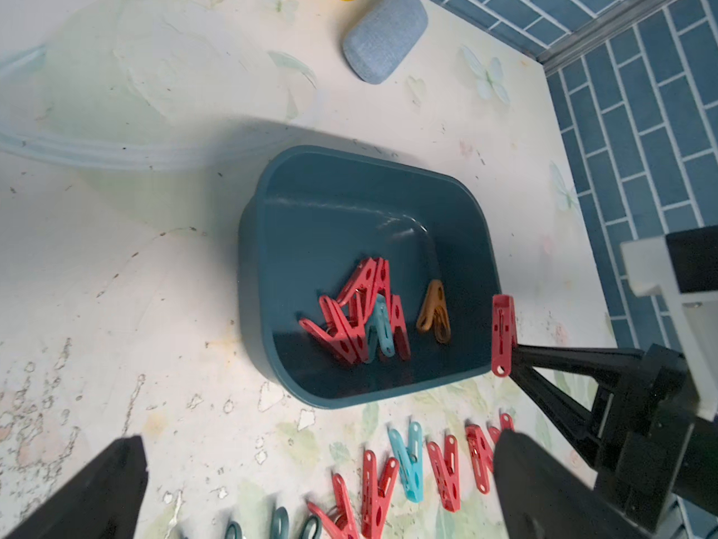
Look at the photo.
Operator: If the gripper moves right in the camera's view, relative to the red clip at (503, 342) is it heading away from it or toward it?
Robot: Toward it.
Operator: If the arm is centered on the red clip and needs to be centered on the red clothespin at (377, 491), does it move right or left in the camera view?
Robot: Left.
